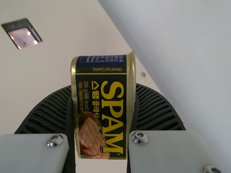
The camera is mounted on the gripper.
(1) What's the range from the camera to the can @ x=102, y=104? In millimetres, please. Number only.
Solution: 98
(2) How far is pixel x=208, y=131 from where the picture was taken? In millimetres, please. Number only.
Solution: 413
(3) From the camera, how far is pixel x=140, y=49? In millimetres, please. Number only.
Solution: 434
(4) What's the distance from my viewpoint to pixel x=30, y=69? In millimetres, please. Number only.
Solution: 281
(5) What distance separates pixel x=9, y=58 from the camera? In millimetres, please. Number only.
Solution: 271
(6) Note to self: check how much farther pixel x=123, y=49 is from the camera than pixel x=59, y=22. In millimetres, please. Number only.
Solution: 58
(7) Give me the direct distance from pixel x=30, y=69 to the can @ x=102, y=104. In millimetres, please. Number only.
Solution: 249
